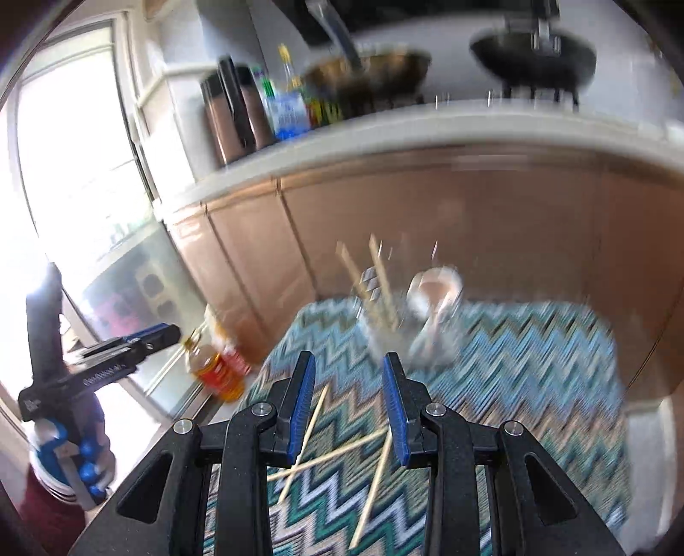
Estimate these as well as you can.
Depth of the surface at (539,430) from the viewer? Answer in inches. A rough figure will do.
It's about 9 in away.
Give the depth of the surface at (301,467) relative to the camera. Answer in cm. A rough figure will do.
Around 29 cm.
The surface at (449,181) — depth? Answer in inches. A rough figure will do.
13 in from the camera.
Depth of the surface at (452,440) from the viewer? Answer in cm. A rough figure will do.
About 6 cm from the camera.
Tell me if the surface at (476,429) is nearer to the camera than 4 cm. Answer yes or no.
no
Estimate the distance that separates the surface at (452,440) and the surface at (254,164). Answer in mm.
Estimated: 512 mm.
